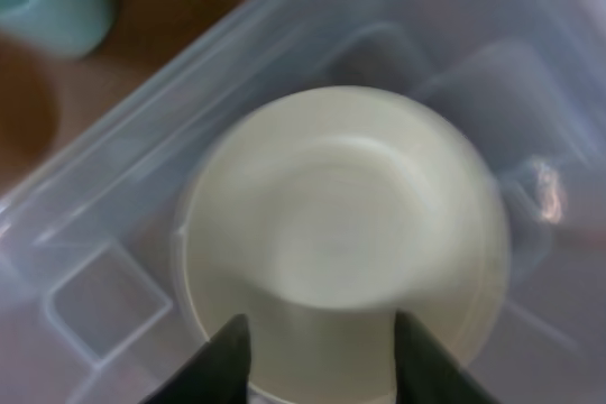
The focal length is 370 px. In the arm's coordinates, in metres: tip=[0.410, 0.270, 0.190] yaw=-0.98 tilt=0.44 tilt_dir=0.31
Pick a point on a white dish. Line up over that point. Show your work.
White dish: at (345, 229)
Going straight down, the gripper lands at: (283, 247)
Error right in the picture: about 0.045 m
Error up in the picture: about 0.013 m
Picture right, in the arm's axes = (cos(yaw), sin(yaw)) = (cos(-0.98), sin(-0.98)) = (0.557, -0.830)
Picture up, in the arm's axes = (-sin(yaw), cos(yaw)) = (0.830, 0.557)
Move = error right * picture right + error up * picture up = 0.045 * (0.557, -0.830) + 0.013 * (0.830, 0.557) = (0.036, -0.030) m
Target = tip + move = (0.410, 0.270) + (0.036, -0.030) = (0.446, 0.240) m
Length of the move = sqrt(0.036^2 + (-0.030)^2) = 0.047 m
Lined up to begin with (within 0.02 m)? 0.047 >= 0.02, so no
